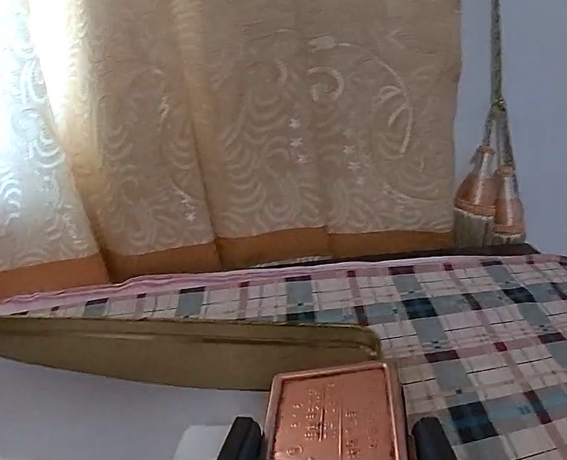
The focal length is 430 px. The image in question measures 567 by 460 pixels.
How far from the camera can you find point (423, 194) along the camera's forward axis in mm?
354

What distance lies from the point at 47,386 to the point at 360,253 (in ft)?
0.894

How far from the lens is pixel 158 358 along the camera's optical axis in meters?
0.218

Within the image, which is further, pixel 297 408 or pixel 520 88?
pixel 520 88

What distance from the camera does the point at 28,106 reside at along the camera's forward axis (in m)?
0.293

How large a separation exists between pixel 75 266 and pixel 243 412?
0.241 m

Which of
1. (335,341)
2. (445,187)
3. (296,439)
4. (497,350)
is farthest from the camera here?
(445,187)

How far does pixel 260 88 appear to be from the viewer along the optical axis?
307mm

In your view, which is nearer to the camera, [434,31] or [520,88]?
[434,31]

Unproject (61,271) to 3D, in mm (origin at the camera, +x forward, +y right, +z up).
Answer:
(359, -206, -29)

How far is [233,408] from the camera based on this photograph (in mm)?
204

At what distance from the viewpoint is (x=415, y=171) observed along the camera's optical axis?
0.345 meters

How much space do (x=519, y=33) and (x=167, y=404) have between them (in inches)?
17.14

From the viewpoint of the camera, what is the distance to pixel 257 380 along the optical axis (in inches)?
8.27

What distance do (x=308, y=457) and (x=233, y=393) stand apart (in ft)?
0.408

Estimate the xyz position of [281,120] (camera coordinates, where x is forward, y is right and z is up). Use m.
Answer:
(0.318, -0.003, 0.083)

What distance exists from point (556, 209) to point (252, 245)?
34.2cm

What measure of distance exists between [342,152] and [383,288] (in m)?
0.111

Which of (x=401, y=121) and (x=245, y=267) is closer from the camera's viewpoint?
(x=401, y=121)

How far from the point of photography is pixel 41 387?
0.225 meters

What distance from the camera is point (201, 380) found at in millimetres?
217

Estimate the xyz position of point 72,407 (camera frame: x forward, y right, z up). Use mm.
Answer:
(211, -125, -95)

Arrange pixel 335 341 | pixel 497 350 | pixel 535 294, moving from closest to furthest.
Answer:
1. pixel 335 341
2. pixel 497 350
3. pixel 535 294
